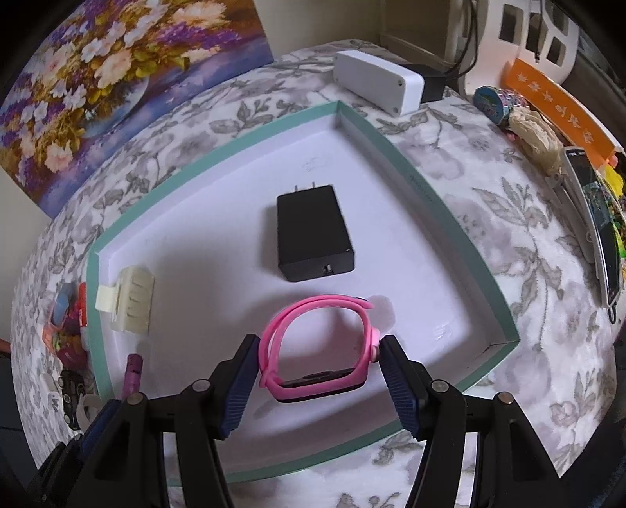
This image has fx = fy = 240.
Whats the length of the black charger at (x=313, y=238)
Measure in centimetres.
approx. 5.6 cm

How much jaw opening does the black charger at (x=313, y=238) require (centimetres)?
approx. 3.9 cm

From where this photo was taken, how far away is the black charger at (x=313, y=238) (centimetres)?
approx. 13.1 cm

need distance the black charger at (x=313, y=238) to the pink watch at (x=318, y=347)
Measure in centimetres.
approx. 6.5 cm

